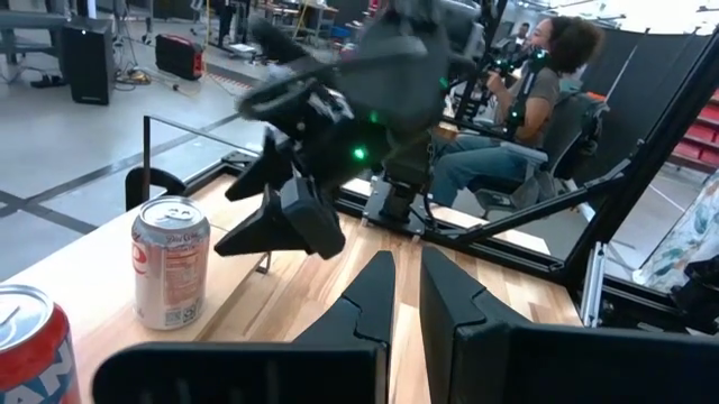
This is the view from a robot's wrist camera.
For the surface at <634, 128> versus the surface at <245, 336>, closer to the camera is the surface at <245, 336>.
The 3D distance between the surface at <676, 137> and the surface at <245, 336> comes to 70 cm.
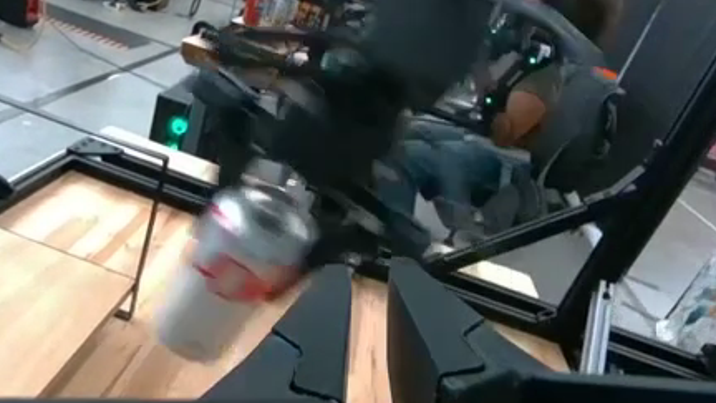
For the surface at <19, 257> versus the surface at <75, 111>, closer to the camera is the surface at <19, 257>.
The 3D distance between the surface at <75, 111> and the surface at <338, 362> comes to 345 cm.
